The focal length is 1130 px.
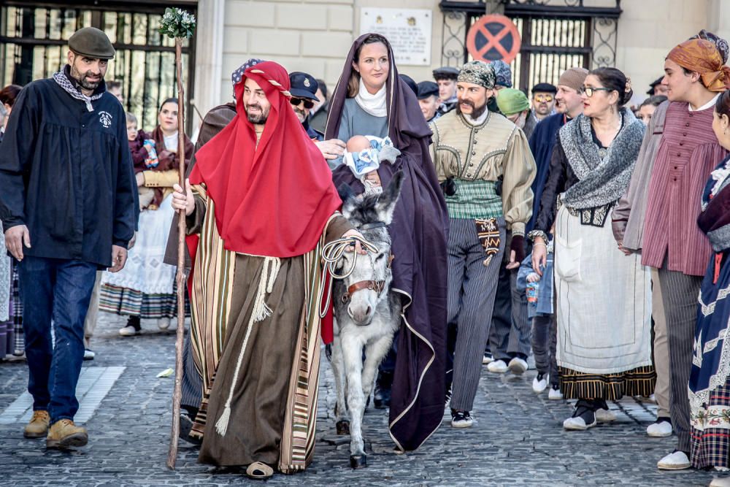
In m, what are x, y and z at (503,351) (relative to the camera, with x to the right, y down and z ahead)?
(1.18, 0.92, 9.65)

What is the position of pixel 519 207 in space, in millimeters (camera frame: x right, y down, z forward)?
(1025, -238, 7484)

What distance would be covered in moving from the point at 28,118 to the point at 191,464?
2.15 meters

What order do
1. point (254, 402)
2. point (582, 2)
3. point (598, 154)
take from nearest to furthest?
point (254, 402)
point (598, 154)
point (582, 2)

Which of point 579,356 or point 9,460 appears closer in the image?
point 9,460

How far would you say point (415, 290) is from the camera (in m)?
6.54

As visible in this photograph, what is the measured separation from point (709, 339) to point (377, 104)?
2416 mm

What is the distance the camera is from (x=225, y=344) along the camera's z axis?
5859mm

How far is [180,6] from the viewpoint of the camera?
679 inches

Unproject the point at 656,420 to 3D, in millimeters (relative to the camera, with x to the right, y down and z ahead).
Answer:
(1887, 1143, 7293)

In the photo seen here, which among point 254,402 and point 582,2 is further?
point 582,2

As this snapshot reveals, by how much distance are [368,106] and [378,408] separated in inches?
85.5

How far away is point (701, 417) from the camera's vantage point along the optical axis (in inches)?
223

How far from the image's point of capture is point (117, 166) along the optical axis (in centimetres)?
670

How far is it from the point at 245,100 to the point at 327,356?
2178mm

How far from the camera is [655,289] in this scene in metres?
6.86

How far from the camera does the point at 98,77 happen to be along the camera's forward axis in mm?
6562

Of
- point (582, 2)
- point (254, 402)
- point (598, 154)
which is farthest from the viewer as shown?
point (582, 2)

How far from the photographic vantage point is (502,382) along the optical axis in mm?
8891

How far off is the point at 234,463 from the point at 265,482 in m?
0.20

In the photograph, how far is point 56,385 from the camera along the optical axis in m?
6.32

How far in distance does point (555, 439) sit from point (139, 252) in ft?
18.3
